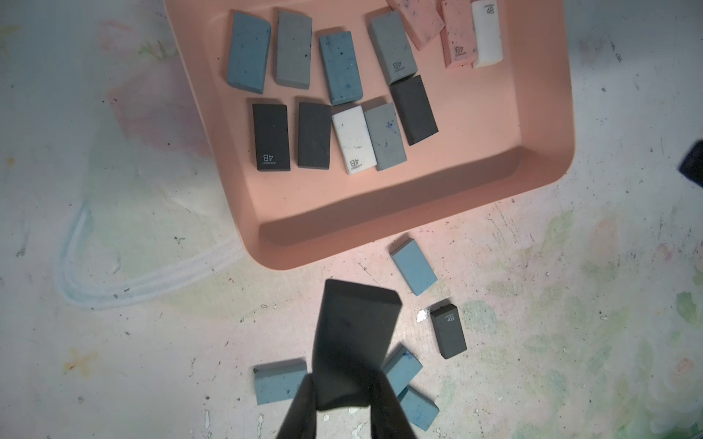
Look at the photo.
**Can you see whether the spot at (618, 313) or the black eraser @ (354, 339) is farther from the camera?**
spot at (618, 313)

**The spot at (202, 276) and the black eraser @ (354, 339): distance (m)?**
0.165

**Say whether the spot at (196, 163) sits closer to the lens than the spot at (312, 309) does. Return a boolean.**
true

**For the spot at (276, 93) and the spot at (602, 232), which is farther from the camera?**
spot at (602, 232)

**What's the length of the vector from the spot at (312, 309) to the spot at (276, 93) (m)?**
0.168

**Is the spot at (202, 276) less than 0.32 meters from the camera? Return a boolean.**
true

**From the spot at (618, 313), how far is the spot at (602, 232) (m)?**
0.099

